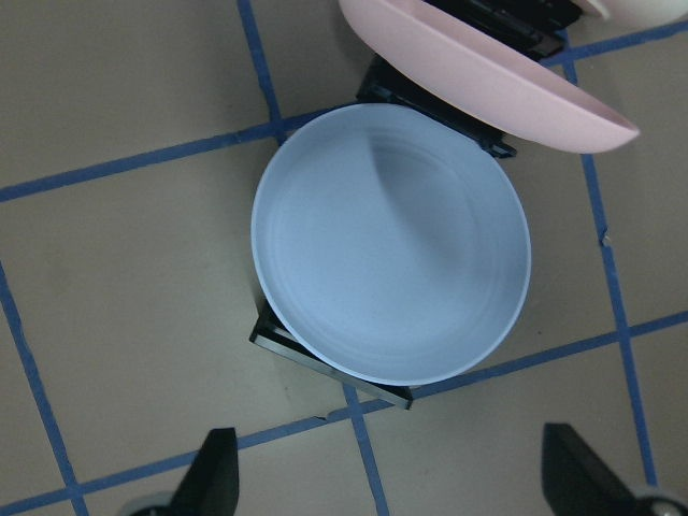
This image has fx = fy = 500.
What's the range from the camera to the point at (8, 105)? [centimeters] approximately 35.7 centimeters
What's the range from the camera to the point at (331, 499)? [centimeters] approximately 39.9 centimeters
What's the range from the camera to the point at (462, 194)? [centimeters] approximately 38.4 centimeters
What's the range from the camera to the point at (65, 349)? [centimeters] approximately 37.4 centimeters
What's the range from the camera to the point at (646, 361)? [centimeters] approximately 42.4 centimeters
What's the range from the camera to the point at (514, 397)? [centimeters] approximately 41.2 centimeters
